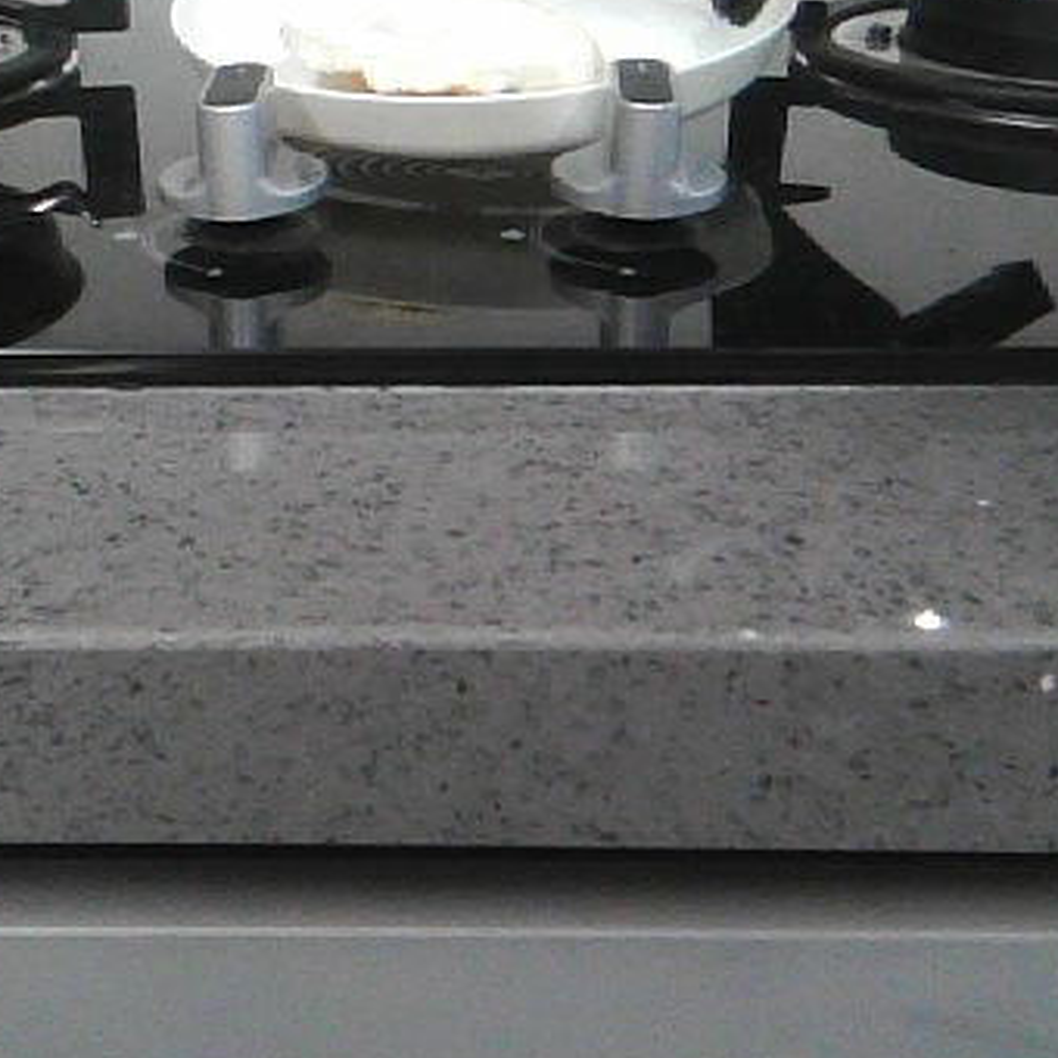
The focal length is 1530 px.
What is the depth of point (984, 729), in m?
0.237
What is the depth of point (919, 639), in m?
0.231
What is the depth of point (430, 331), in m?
0.866
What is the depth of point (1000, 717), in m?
0.236
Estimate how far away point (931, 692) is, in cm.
23.5
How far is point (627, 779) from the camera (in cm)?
24.2
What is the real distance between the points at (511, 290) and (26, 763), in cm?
19.8
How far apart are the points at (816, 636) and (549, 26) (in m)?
0.345
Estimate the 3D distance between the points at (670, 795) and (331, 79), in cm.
21.3
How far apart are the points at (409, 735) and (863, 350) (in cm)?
13.1
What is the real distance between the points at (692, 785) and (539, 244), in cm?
18.6
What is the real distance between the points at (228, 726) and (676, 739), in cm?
7.0
